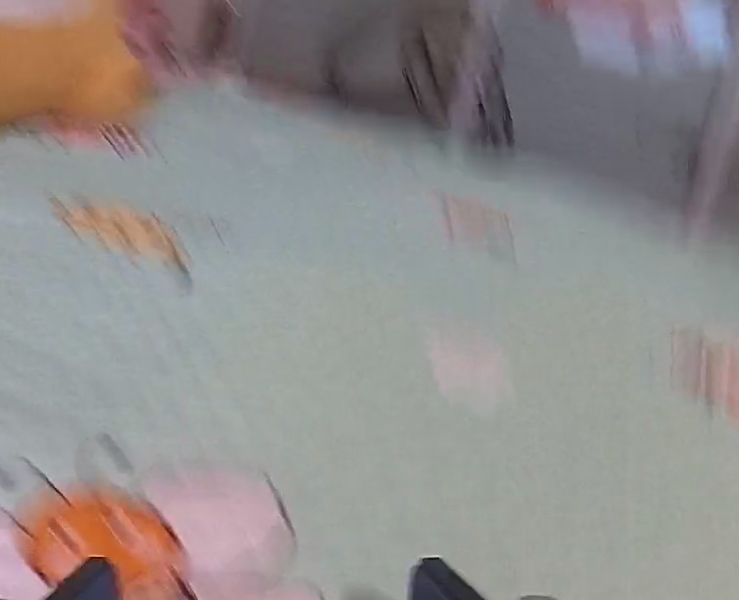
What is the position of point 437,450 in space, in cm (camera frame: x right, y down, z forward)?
(3.6, 7.6, 38.5)

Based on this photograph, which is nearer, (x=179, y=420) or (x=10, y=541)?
(x=10, y=541)

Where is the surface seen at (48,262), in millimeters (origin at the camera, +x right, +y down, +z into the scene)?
(-207, -28, 466)

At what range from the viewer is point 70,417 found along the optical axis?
310 mm

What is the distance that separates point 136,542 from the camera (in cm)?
24.9

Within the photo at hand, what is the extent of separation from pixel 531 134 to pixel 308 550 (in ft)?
5.890

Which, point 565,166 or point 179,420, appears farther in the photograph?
point 565,166

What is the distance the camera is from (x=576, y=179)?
1.928 m

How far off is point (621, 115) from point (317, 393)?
168.7 centimetres

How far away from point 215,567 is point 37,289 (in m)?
0.245

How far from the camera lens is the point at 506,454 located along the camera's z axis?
15.84 inches

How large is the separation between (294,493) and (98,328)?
0.161m

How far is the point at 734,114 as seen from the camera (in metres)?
1.765

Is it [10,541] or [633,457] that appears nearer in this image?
[10,541]

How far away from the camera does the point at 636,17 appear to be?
70.11 inches

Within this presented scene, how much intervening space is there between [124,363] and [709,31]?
1845 millimetres

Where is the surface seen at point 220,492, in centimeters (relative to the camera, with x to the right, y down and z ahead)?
(-5.9, 7.7, 29.4)

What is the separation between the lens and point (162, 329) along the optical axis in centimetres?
42.3

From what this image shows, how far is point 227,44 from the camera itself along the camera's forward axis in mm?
1973

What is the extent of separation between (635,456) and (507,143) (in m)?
1.603

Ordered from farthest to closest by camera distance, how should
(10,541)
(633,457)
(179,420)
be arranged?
(633,457) > (179,420) > (10,541)

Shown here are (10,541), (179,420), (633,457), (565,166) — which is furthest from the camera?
(565,166)

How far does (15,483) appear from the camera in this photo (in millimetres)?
255
